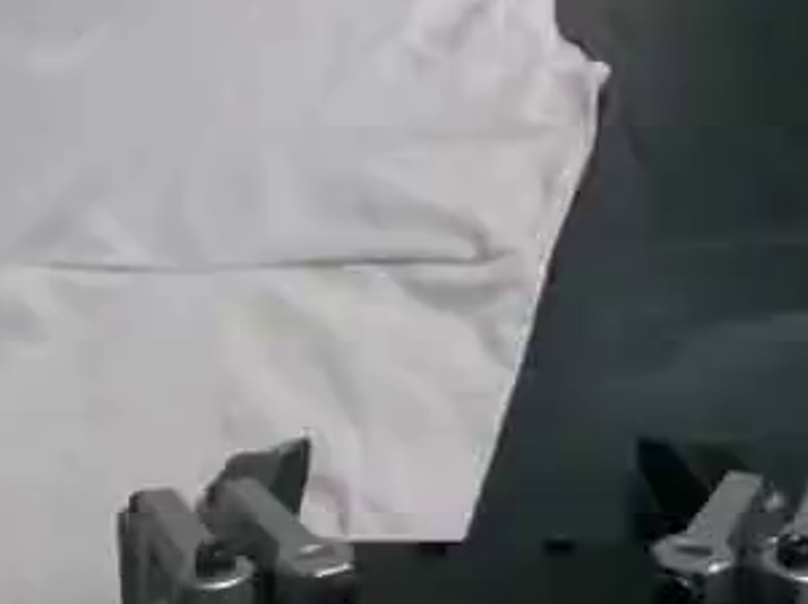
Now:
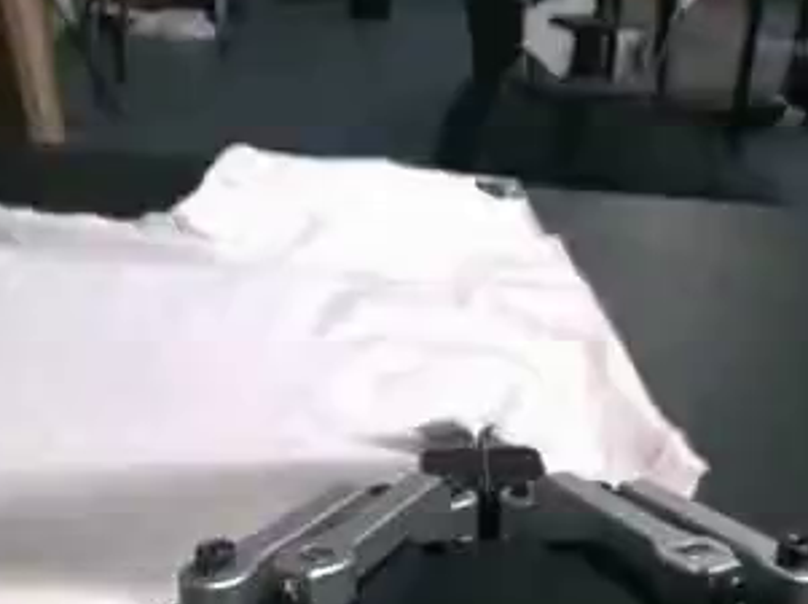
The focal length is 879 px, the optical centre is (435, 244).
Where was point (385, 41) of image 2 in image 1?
out of view
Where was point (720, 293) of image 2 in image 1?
out of view
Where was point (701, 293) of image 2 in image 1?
out of view
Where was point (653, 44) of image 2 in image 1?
out of view
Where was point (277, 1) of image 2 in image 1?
out of view
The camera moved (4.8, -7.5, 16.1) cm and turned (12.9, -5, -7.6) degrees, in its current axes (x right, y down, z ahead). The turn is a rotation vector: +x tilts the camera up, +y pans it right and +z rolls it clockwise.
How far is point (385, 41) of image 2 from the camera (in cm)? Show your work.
In image 1: out of view, so can't triangulate
Depth by eye: about 455.1 cm
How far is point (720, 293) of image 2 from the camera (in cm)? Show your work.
In image 1: out of view, so can't triangulate
Depth by eye: about 41.2 cm
